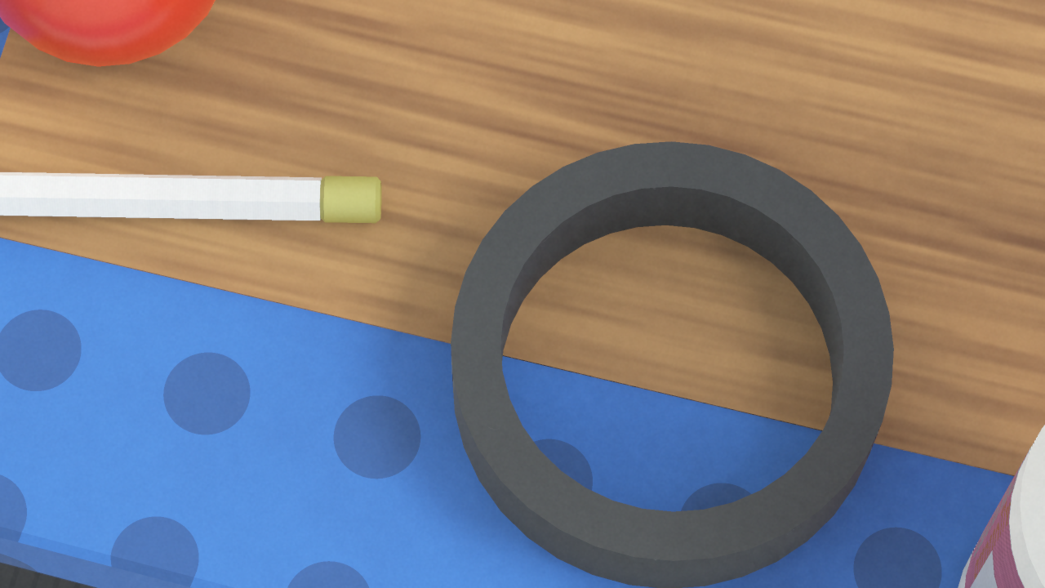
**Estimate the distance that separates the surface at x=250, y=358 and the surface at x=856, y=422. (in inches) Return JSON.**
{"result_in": 5.5}

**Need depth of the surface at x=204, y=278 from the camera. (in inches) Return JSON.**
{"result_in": 27.5}

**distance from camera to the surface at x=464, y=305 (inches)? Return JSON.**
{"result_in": 26.5}

